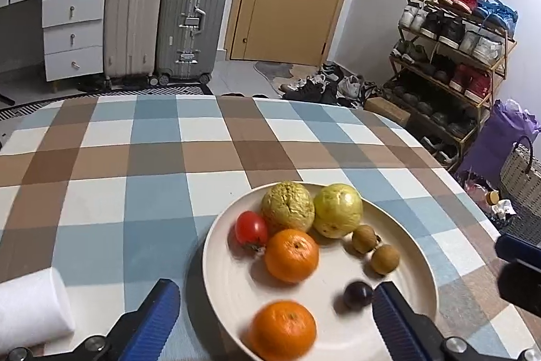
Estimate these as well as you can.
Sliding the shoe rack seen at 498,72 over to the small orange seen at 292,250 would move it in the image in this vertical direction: down.
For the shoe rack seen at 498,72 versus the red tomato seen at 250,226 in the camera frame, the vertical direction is up.
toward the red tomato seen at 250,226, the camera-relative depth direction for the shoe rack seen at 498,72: closer
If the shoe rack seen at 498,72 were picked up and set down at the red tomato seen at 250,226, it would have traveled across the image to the left.
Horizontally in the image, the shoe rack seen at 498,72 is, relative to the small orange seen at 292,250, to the right.
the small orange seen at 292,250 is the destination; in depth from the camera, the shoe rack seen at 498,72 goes closer
